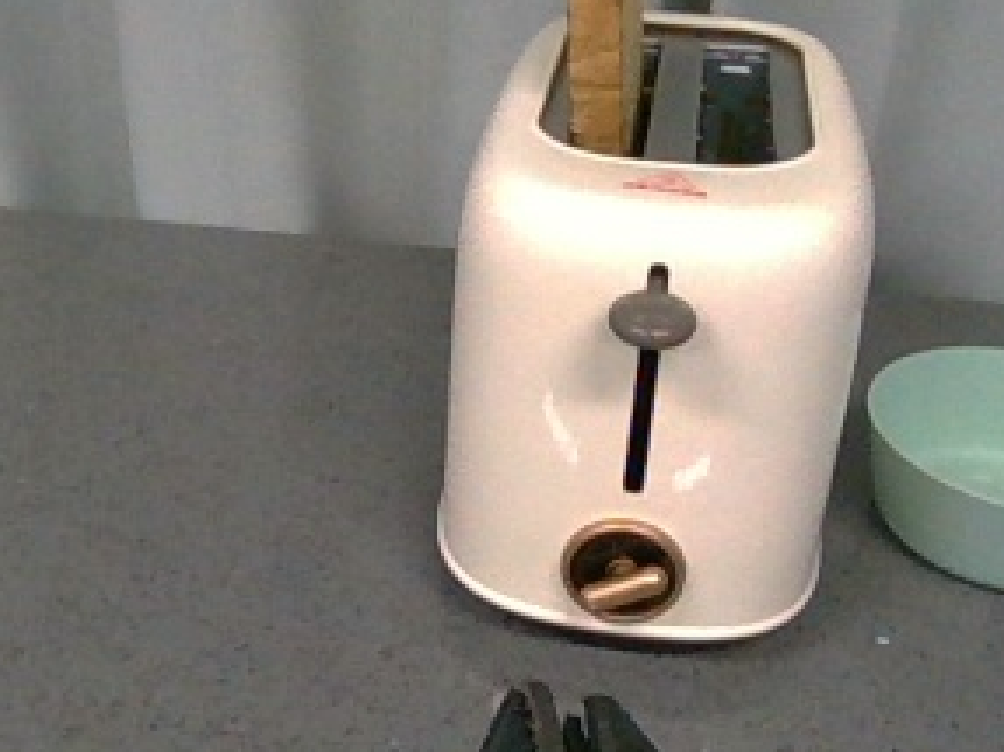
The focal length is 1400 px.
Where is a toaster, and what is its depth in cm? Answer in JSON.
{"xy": [655, 320], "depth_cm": 37.4}
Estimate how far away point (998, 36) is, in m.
0.664
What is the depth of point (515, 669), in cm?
46.8
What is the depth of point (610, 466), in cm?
42.6
